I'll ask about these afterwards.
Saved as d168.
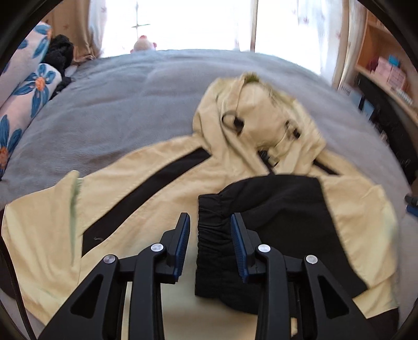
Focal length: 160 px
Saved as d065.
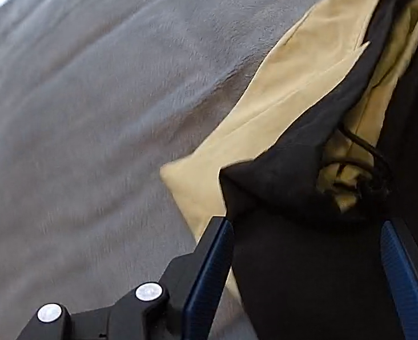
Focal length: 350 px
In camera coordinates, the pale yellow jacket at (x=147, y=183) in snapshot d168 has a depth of 18 cm.
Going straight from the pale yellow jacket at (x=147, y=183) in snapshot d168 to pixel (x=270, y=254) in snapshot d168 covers 15 cm.
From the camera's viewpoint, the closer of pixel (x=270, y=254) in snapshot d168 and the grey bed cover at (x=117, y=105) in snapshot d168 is pixel (x=270, y=254) in snapshot d168.
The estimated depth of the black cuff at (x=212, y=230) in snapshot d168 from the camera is 15 cm.
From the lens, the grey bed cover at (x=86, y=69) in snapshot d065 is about 33 cm away.
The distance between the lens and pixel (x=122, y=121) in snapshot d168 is 27 cm.
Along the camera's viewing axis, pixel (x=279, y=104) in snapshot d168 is 29 cm out.
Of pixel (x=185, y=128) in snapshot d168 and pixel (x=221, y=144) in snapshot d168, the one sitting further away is pixel (x=185, y=128) in snapshot d168.
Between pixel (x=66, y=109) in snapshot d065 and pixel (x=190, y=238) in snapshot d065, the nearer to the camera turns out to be pixel (x=190, y=238) in snapshot d065.
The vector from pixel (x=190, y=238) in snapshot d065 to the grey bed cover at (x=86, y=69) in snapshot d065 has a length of 23 cm.
